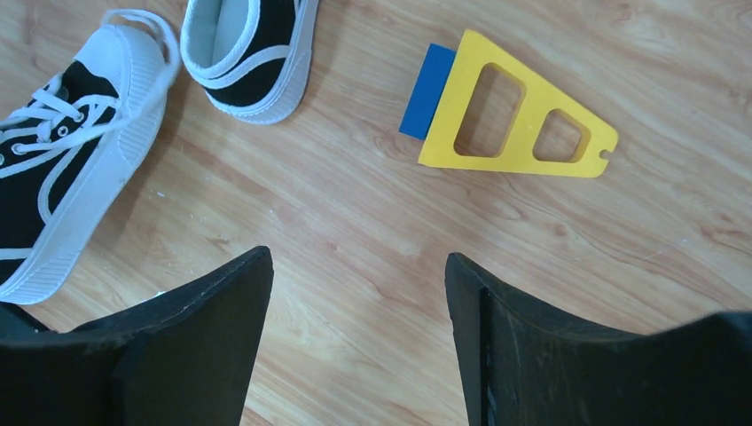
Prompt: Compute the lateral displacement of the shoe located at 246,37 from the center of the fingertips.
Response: Left: 2.9 inches.

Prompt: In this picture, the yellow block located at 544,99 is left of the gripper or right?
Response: Right.

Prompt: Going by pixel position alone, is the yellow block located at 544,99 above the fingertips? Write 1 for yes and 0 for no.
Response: 1.

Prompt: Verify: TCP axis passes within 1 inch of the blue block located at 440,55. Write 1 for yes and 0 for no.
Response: 0

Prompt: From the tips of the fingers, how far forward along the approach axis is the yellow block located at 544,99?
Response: 5.6 inches.

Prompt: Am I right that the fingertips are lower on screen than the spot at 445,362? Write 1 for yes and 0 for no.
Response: 0.

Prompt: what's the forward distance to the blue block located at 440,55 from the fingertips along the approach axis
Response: 6.6 inches.

